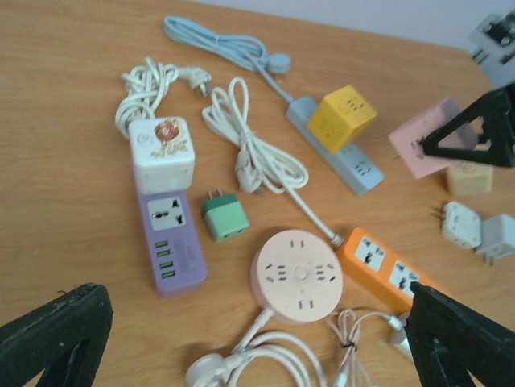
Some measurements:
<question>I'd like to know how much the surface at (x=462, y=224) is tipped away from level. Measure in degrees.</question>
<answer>3</answer>
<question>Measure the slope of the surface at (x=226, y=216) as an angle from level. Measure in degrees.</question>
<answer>2</answer>
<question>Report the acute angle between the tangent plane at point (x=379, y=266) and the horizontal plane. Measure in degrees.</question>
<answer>1</answer>
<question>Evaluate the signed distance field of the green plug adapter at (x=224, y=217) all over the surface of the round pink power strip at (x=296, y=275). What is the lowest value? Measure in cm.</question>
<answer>3</answer>
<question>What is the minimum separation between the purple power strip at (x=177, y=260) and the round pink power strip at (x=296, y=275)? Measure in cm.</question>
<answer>5</answer>
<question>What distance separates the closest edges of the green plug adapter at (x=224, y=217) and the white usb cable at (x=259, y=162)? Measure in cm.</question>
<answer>2</answer>
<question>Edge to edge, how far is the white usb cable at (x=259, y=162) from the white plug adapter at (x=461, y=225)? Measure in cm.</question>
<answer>18</answer>
